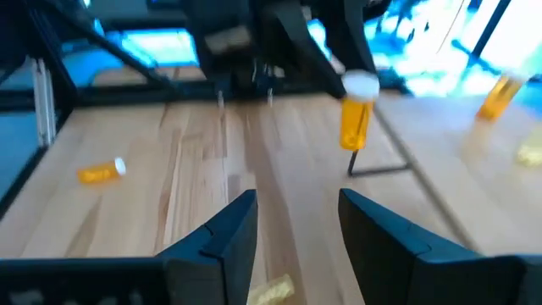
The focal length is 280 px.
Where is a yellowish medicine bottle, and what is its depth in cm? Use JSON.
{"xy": [360, 81], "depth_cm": 20.4}
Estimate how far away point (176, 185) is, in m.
0.43
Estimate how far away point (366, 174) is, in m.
0.46
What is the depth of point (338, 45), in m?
0.22
